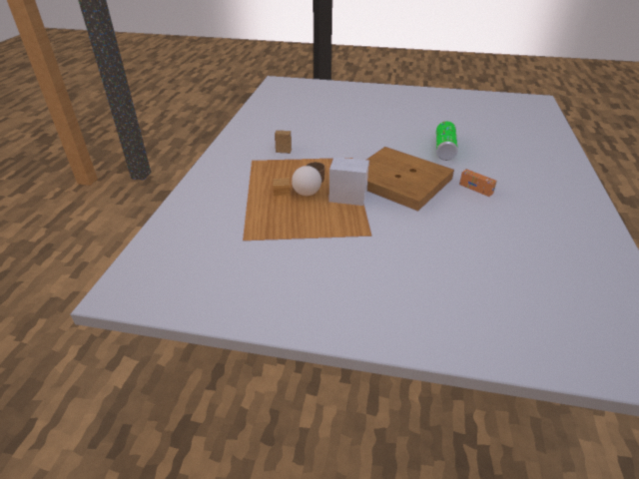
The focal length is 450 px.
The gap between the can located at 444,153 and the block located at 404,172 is 63 mm.
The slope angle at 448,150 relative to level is 89°.
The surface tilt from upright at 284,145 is 1°.
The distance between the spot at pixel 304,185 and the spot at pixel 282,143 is 238 mm.
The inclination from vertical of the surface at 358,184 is 0°.
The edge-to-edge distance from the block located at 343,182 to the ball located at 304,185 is 23 mm.
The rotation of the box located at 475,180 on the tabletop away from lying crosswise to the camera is 44°.
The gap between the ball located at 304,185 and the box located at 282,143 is 167 mm.
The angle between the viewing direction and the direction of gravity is 51°.
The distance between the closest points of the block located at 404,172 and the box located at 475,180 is 23 mm.
